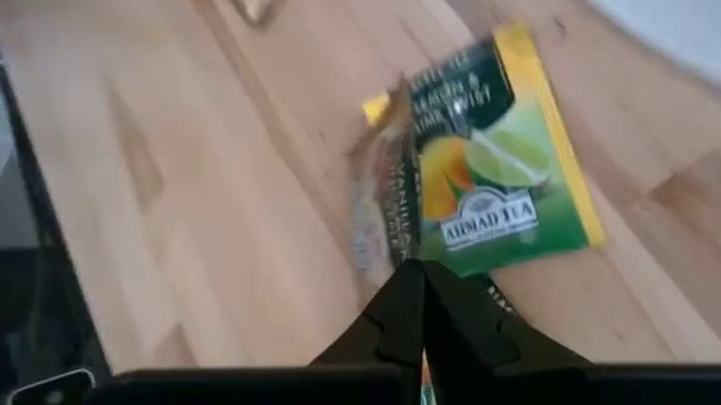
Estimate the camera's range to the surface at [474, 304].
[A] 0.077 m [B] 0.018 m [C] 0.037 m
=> [A] 0.077 m
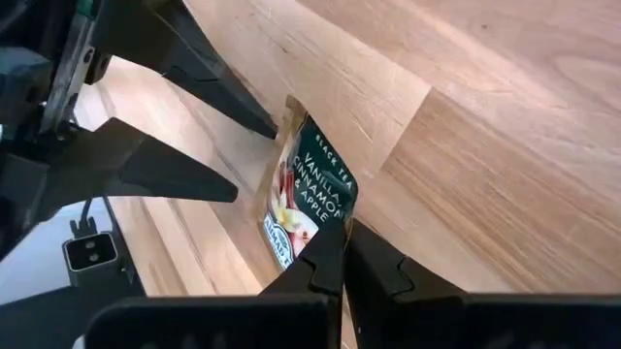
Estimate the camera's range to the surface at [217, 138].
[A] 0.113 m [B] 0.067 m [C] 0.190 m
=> [C] 0.190 m
